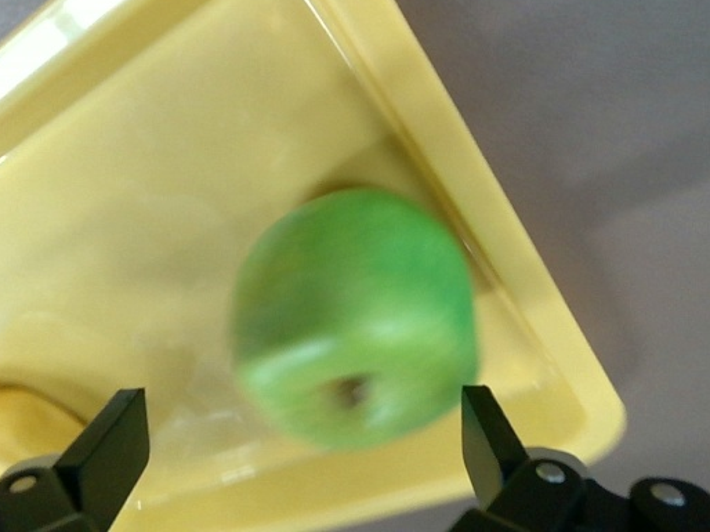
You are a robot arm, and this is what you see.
Operator: How wide is the apple from the gripper's point of view?
Robot: 7.9 cm
